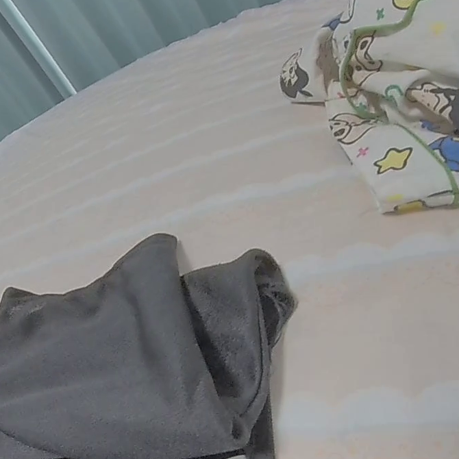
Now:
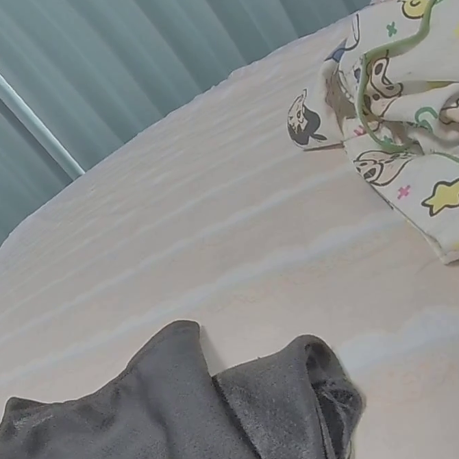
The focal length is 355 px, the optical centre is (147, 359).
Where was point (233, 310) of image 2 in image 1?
[206, 230]
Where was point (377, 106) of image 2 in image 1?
[358, 76]
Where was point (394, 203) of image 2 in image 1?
[353, 159]
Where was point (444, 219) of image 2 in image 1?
[387, 178]
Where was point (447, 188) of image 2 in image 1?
[397, 154]
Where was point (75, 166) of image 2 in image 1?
[68, 85]
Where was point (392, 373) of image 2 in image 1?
[321, 285]
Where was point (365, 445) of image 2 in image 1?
[293, 332]
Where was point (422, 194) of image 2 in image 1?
[376, 156]
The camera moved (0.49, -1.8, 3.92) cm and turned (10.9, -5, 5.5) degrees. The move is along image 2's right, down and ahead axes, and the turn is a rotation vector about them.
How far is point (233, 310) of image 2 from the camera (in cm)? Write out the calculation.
Match in image 1: (206, 230)
Lens distortion: too large to triangulate
Estimated depth ≈ 18.6 cm
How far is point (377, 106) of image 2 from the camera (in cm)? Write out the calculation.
Match in image 1: (358, 76)
Lens distortion: too large to triangulate
Estimated depth ≈ 15.9 cm
